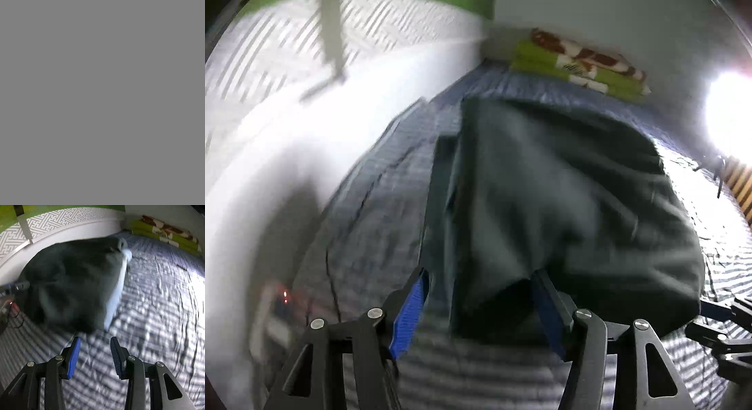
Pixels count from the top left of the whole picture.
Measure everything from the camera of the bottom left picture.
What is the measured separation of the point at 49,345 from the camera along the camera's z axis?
0.699 feet

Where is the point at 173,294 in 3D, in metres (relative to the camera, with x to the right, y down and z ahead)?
(0.245, -0.049, 0.266)

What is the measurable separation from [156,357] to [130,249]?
61.9 centimetres

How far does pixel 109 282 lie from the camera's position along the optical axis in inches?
6.52

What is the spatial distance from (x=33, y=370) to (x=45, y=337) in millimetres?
217

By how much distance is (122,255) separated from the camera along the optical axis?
198 millimetres

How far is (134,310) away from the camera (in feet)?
0.813

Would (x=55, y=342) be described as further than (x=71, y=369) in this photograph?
Yes

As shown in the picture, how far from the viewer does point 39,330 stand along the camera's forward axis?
24.8cm

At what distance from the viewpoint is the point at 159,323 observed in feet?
0.709

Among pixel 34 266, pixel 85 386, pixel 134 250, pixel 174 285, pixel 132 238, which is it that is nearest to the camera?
pixel 85 386

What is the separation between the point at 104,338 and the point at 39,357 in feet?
0.608

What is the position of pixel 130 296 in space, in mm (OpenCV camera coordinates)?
(84, -33, 279)

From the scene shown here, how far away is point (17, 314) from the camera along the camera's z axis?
311 millimetres

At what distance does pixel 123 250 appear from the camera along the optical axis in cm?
21.7

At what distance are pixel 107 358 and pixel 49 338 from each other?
0.542 feet

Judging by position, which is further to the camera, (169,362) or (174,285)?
(174,285)
